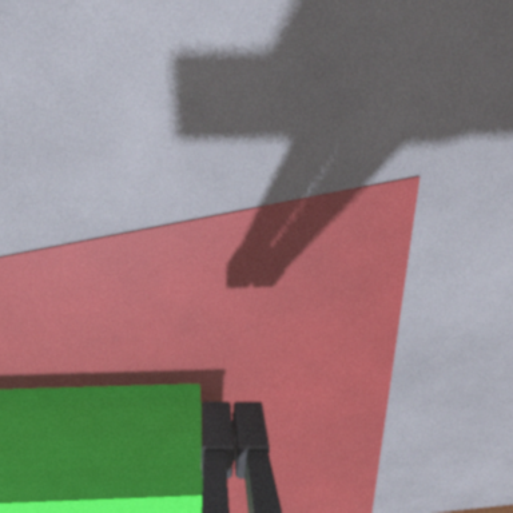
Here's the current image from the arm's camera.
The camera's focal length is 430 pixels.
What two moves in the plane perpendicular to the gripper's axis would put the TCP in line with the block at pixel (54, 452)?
left 62mm / down 46mm
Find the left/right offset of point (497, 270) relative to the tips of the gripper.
right 94mm
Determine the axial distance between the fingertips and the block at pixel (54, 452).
24mm
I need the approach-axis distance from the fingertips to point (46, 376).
49mm
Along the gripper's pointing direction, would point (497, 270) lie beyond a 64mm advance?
no
